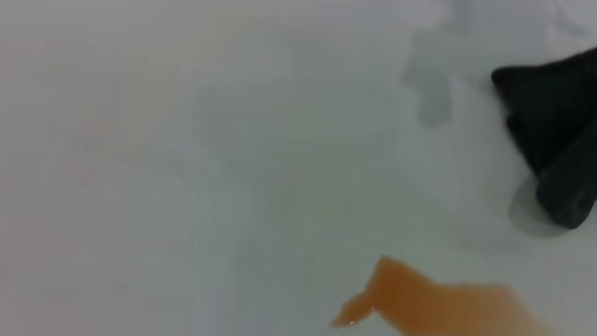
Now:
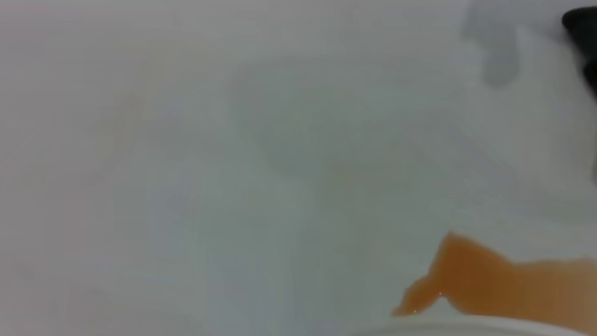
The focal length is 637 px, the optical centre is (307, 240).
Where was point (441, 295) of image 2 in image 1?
[374, 309]
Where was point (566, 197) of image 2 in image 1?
[485, 230]
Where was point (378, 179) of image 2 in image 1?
[325, 205]
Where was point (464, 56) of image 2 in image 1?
[405, 101]
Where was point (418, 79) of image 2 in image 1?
[364, 118]
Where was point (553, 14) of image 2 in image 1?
[484, 69]
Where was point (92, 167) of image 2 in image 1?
[64, 181]
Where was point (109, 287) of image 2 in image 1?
[76, 291]
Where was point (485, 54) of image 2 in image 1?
[423, 100]
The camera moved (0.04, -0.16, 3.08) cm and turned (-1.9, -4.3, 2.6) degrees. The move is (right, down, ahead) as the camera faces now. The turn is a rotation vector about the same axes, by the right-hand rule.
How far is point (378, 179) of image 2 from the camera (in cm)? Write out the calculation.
In image 1: (325, 205)
Lens distortion: small
Corrected for the turn = (325, 205) rotated by (1.9, 4.3, -2.6) degrees = (371, 182)
Parallax in x = 371 − 378 = -7 px, too small to triangulate
Depth ≈ 26.6 cm
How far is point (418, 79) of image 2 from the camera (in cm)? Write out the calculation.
In image 1: (364, 118)
Lens distortion: small
Corrected for the turn = (364, 118) rotated by (1.9, 4.3, -2.6) degrees = (407, 91)
Parallax in y = 91 − 79 = 12 px
Pixels from centre = 91 − 240 = -149 px
Depth = (focal length × move down − pixels from centre × move ahead) / parallax = (637 × (-0.16) − (-149) × 3.08) / 12 = (-101.92 − (-458.92)) / 12 = 357 / 12 = 29.8 cm
